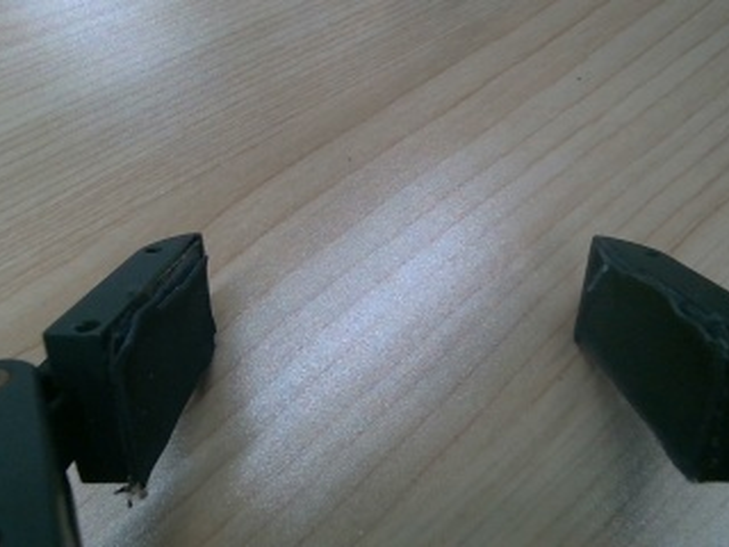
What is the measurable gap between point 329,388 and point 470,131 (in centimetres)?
7.5

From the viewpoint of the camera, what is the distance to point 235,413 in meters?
0.098

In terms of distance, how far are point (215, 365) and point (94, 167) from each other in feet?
0.200

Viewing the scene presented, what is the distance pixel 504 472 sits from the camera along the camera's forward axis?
94 millimetres

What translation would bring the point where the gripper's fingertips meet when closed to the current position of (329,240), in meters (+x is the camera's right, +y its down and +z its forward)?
(-0.013, -0.003, 0.007)

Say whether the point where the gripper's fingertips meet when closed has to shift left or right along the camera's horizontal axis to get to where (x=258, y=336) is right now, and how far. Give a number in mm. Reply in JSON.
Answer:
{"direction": "left", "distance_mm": 27}

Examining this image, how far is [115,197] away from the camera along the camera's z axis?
0.387 feet

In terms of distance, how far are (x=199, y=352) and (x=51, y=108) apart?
85mm

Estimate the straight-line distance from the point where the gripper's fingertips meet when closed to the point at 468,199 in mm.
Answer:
27

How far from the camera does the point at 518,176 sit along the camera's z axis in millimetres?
123

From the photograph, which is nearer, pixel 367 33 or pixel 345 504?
pixel 345 504

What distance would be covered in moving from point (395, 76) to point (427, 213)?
0.044 metres

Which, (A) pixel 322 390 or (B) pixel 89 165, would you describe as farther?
(B) pixel 89 165

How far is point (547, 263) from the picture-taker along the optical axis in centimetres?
11.3

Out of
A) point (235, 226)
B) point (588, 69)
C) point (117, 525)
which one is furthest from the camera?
point (588, 69)

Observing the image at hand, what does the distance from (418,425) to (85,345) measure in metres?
0.062

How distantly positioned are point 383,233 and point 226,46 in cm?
7.4

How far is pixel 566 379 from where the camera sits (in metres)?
0.102

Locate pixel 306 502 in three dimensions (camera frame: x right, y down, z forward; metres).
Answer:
(-0.011, 0.042, 0.091)

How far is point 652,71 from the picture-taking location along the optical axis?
0.139m

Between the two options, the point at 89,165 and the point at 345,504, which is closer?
the point at 345,504

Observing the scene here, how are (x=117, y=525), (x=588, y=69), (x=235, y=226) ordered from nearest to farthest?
(x=117, y=525)
(x=235, y=226)
(x=588, y=69)

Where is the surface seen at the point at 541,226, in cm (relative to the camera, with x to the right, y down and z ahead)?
(4.2, -1.1, 11.7)

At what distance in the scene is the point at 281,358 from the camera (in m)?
0.103

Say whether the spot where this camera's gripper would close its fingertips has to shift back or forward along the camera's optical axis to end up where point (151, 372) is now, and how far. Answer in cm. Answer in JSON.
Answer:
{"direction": "back", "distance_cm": 3.6}

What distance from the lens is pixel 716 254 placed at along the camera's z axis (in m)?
0.115

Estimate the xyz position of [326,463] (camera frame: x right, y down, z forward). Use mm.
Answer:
(-7, 36, 94)
